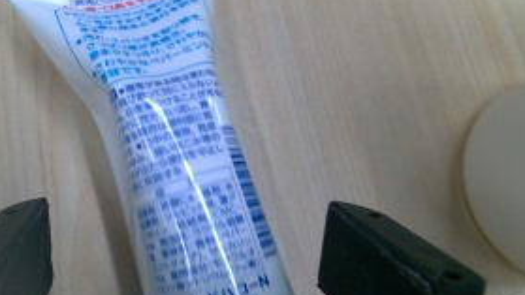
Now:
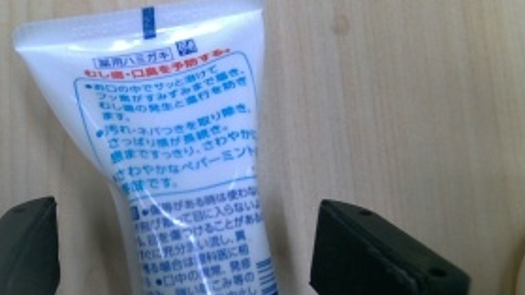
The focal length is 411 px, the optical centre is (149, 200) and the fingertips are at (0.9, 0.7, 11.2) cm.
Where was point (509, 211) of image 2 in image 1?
[446, 115]
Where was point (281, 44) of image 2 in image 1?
out of view
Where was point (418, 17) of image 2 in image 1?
out of view
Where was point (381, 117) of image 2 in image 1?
[323, 45]
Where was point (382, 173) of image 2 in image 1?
[332, 92]
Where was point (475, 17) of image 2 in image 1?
out of view
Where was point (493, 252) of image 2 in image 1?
[439, 152]
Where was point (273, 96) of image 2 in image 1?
[228, 34]
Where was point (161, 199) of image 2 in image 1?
[134, 80]
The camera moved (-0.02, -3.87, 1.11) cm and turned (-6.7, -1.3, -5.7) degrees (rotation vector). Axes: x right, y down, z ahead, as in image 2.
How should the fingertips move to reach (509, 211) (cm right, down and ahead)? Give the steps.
Match in image 1: (446, 115)
Lens distortion: small
Without the rotation = (446, 115) rotated by (6.7, 1.3, 5.7) degrees = (479, 94)
Parallax in y = 94 - 211 = -117 px
Pixels from centre = 94 - 200 = -106 px
Depth = (focal length * move down - pixels from centre * move ahead) / parallax = (411 * (-3.87) - (-106) * 1.11) / (-117) = (-1590.57 - (-117.66)) / (-117) = -1472.91 / (-117) = 12.6 cm
Right of the camera = (x - centre x) * depth / focal length = (509 - 149) * 12.6 / 411 = 11.0 cm
Down from the camera = (y - centre y) * depth / focal length = (211 - 200) * 12.6 / 411 = 0.3 cm
From the fingertips = (right, down, depth) - fingertips = (11.0, 0.3, 12.6) - (0.9, 0.7, 11.2) = (10.1, -0.4, 1.4) cm
Between the fingers? no
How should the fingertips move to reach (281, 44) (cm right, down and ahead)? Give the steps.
Match in image 1: out of view, so can't triangulate
Depth: about 12.3 cm
Right of the camera = (x - centre x) * depth / focal length = (281 - 149) * 12.3 / 411 = 4.0 cm
Down from the camera = (y - centre y) * depth / focal length = (44 - 200) * 12.3 / 411 = -4.7 cm
From the fingertips = (right, down, depth) - fingertips = (4.0, -4.7, 12.3) - (0.9, 0.7, 11.2) = (3.1, -5.4, 1.1) cm
Between the fingers? no
